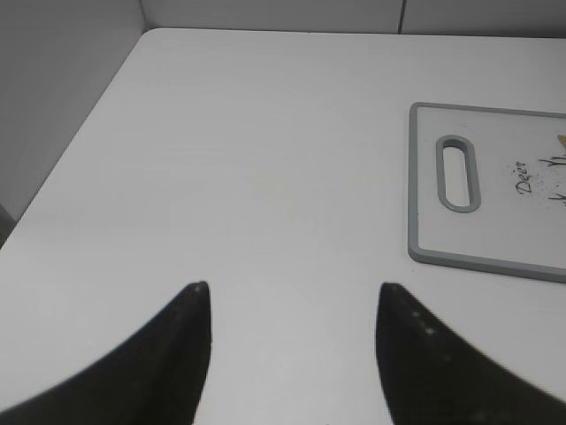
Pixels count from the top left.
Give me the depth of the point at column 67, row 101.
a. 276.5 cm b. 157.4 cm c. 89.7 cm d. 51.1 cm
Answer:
d. 51.1 cm
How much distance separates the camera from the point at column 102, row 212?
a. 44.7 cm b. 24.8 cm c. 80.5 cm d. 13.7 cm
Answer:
a. 44.7 cm
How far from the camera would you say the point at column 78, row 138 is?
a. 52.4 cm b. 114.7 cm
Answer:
a. 52.4 cm
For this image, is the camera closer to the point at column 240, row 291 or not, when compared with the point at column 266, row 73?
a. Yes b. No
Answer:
a. Yes
